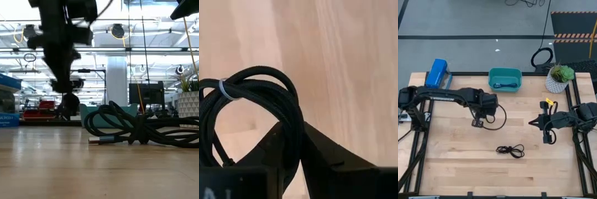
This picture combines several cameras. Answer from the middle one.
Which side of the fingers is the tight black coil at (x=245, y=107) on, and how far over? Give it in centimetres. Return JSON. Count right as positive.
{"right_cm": -4.6}

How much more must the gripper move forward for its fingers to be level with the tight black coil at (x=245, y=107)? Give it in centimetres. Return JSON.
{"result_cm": 10.6}

